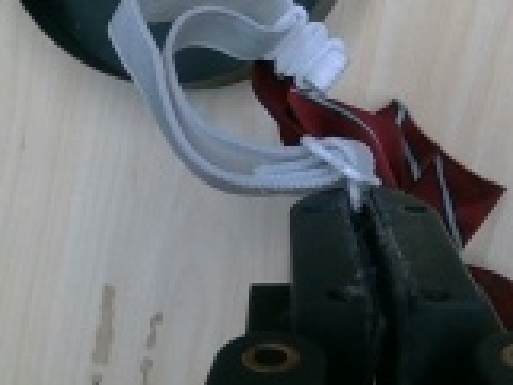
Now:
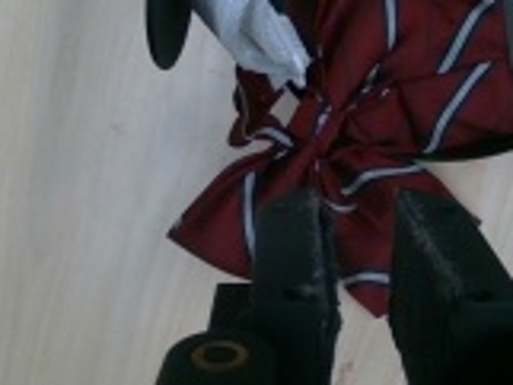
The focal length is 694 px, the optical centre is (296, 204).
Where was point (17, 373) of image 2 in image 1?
out of view
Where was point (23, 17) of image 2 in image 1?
out of view
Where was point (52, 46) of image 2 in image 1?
out of view
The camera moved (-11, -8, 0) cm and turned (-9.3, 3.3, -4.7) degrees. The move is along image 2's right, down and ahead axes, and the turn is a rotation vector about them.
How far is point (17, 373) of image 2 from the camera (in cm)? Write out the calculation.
Match in image 1: out of view, so can't triangulate
Depth ≈ 35.1 cm
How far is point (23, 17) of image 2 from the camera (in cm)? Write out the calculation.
Match in image 1: out of view, so can't triangulate
Depth ≈ 30.6 cm
